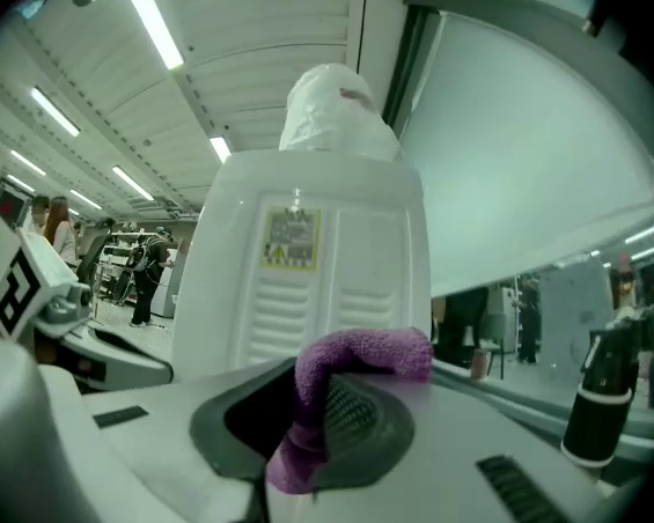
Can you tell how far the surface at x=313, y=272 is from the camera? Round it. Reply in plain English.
The surface at x=313, y=272 is at a depth of 17 cm.

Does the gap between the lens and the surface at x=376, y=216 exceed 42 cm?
Nope.

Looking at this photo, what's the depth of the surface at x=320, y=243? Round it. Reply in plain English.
The surface at x=320, y=243 sits 18 cm from the camera.

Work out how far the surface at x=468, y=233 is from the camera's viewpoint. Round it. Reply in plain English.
The z-distance from the camera to the surface at x=468, y=233 is 58 cm.

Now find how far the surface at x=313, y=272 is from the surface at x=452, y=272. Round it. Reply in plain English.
The straight-line distance between the surface at x=452, y=272 and the surface at x=313, y=272 is 73 cm.

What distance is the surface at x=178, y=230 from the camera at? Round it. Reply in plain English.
The camera sees the surface at x=178, y=230 at a depth of 362 cm.

